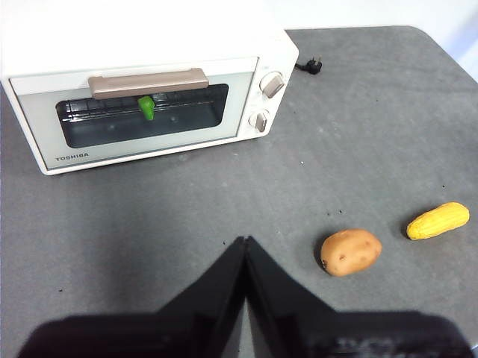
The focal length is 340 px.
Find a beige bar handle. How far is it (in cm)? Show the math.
Location: (105, 87)
Edges: (89, 88), (207, 79)
Span in pixels = sqrt((207 - 89)^2 + (88 - 79)^2) = 118 px
Actual span: about 13.3 cm
Distance from the camera = focal length * actual span / span in pixels = 340 * 13.3 / 118 = 38.3 cm
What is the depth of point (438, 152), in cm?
73.0
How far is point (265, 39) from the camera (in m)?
0.469
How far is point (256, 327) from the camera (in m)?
0.098
